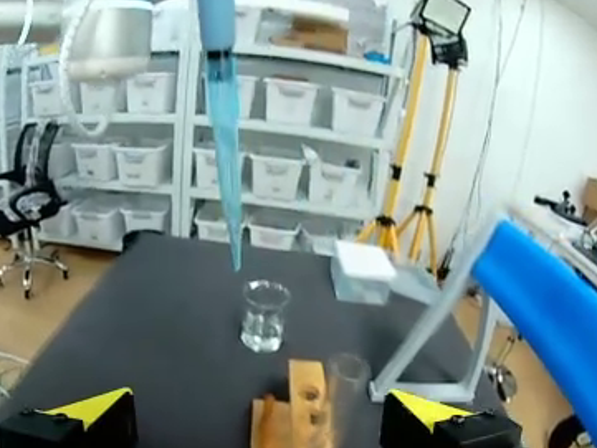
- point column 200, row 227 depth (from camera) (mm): 2050
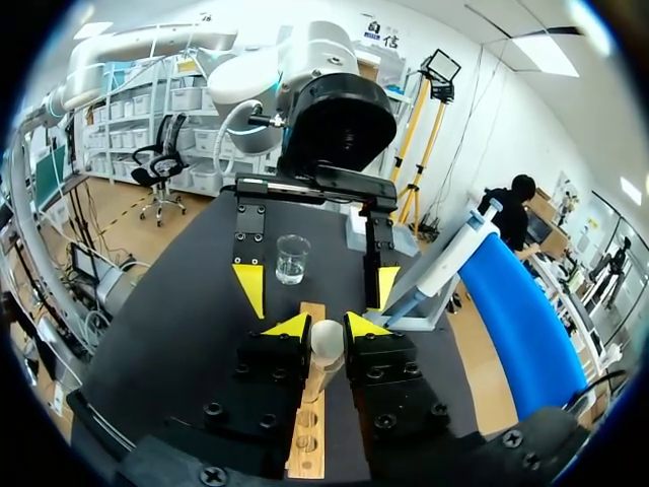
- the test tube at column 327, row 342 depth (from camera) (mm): 89
